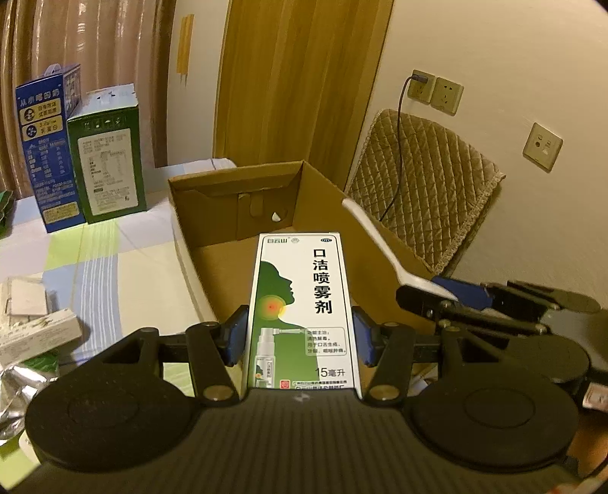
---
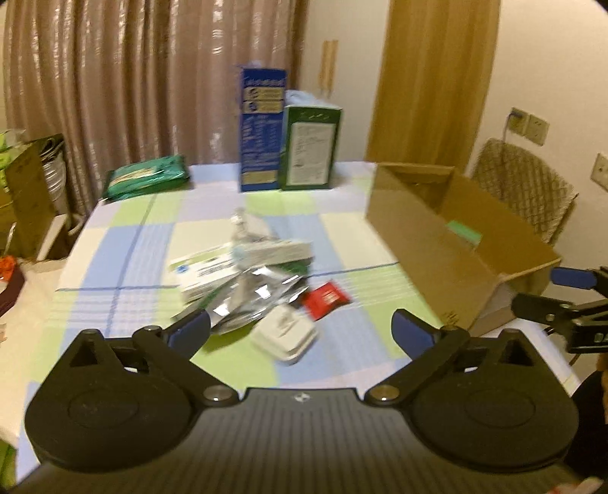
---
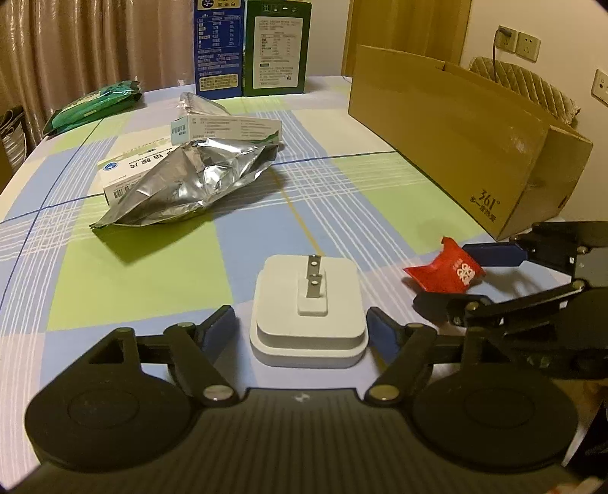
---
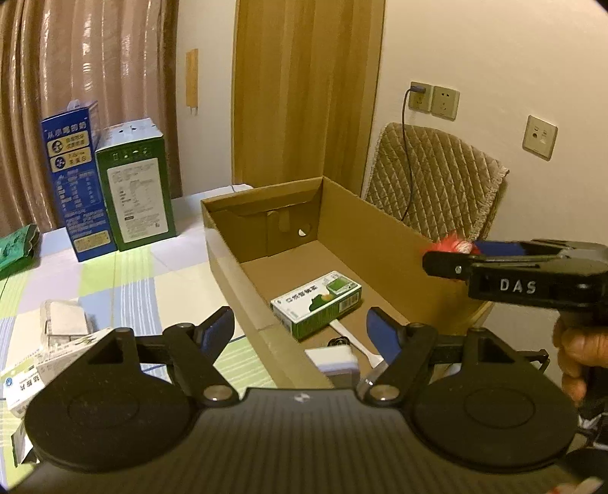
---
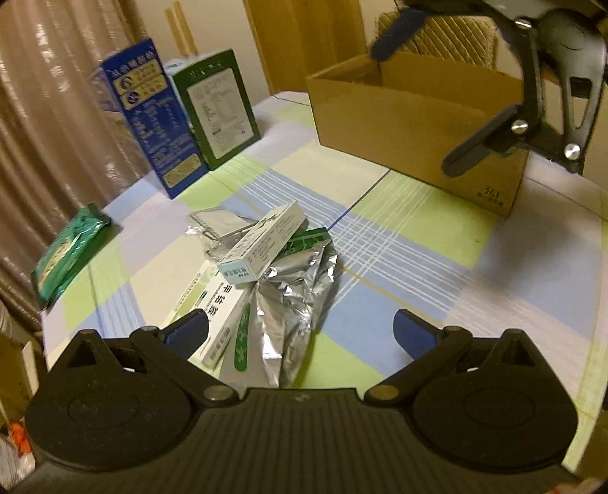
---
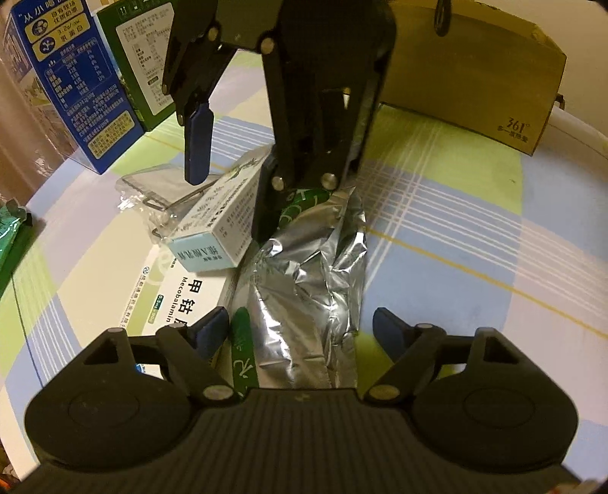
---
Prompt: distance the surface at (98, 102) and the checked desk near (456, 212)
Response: 0.409 m

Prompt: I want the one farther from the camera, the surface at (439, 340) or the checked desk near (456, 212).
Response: the checked desk near (456, 212)

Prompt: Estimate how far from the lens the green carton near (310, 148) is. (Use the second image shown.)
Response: 0.601 m

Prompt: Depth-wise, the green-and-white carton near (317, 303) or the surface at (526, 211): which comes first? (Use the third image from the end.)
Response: the green-and-white carton near (317, 303)

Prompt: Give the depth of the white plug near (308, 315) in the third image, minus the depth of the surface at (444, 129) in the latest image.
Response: -0.132 m

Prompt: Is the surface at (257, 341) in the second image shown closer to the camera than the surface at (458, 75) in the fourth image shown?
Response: yes

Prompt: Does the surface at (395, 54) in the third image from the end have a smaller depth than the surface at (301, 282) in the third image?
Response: no

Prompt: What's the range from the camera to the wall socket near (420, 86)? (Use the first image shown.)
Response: 0.664 m

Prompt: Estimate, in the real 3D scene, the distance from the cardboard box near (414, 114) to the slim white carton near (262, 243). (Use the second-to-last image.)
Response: 0.235 m

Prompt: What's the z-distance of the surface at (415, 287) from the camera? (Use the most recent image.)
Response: 0.174 m

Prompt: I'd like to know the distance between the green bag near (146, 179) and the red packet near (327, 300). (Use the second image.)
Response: 0.480 m

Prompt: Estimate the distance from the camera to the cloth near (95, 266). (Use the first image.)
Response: 0.349 m

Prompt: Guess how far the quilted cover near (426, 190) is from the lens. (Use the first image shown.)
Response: 0.683 m

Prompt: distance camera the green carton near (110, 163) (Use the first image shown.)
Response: 0.378 m

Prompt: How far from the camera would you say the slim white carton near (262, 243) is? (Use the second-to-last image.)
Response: 0.272 m

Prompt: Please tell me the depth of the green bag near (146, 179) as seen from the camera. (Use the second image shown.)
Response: 0.562 m

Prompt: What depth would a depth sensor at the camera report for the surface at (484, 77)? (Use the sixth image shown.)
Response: 0.198 m

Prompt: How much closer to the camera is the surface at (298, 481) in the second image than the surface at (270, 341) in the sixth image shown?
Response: 0.089 m

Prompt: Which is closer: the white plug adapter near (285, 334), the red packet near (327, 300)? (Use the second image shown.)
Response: the white plug adapter

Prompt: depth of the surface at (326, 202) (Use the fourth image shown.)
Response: 0.479 m

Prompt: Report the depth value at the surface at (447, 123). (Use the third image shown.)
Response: 0.258 m

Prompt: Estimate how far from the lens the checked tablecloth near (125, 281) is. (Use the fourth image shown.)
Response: 0.402 m

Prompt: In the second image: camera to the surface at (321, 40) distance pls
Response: 1.029 m

